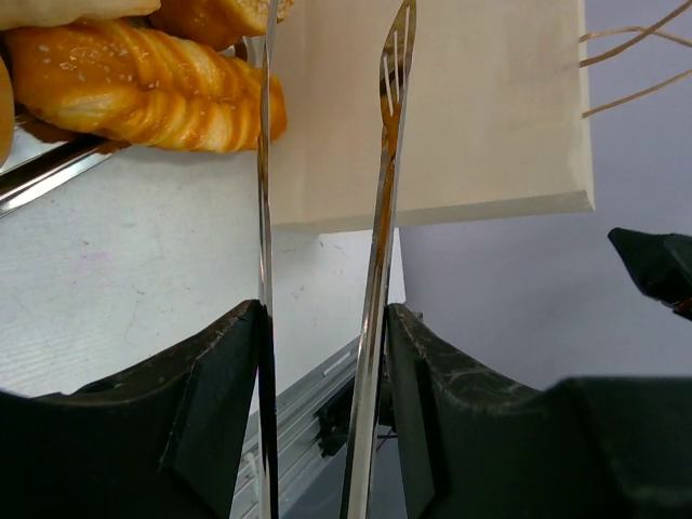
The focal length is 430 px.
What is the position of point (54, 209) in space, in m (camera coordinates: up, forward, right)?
(0.036, 0.280, -0.189)

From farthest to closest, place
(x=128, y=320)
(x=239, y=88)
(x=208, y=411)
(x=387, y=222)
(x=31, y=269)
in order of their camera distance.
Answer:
(x=239, y=88)
(x=128, y=320)
(x=31, y=269)
(x=387, y=222)
(x=208, y=411)

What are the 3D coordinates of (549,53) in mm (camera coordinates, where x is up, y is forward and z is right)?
(149, 298, 151)

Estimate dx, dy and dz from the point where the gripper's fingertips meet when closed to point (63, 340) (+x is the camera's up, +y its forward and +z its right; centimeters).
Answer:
(-3.5, 13.3, -17.9)

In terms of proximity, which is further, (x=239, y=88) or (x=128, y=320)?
(x=239, y=88)

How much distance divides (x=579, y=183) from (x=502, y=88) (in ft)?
0.300

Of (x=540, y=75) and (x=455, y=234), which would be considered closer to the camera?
(x=540, y=75)

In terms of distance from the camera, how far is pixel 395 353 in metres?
0.123

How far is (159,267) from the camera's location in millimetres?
349

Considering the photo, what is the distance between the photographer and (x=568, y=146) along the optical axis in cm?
29.5

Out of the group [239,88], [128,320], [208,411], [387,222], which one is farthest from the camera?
[239,88]

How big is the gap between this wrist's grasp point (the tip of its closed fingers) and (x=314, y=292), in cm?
39.9

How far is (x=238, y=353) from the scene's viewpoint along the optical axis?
4.67 inches

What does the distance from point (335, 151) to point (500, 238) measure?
476 mm

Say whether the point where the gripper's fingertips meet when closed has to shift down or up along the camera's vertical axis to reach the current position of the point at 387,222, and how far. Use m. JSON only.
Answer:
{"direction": "up", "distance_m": 0.032}

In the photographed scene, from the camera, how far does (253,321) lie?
0.139 meters

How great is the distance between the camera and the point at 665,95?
61.9cm

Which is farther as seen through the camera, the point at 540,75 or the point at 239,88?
the point at 239,88

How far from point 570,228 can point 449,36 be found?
1.643 feet

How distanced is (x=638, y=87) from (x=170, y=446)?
796 mm

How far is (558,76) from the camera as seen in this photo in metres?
0.296

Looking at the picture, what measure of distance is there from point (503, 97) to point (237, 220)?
266mm

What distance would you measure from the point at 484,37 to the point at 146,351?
360 millimetres

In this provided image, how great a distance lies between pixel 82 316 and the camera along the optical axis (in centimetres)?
29.5

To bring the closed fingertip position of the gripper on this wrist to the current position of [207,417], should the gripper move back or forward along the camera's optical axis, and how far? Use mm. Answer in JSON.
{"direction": "back", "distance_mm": 58}

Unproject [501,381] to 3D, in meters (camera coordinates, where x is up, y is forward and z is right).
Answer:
(-0.022, 0.079, 0.031)

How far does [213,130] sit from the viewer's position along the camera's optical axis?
1.100 ft
